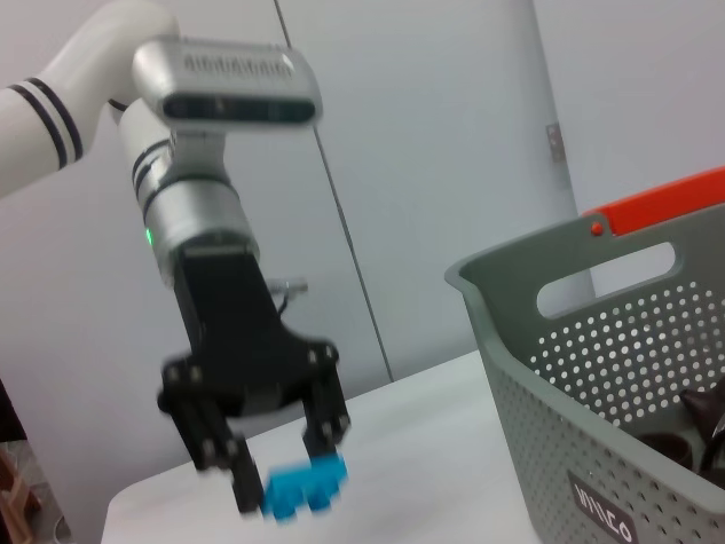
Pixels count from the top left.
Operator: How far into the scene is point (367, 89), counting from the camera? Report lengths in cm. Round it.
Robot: 79 centimetres
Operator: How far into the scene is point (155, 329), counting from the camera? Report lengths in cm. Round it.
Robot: 79 centimetres
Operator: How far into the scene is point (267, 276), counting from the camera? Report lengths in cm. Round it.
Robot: 82 centimetres
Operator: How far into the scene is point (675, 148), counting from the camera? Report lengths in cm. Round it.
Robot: 67 centimetres
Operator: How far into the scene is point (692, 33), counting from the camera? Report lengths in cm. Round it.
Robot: 61 centimetres
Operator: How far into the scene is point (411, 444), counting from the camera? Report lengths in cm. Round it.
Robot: 65 centimetres
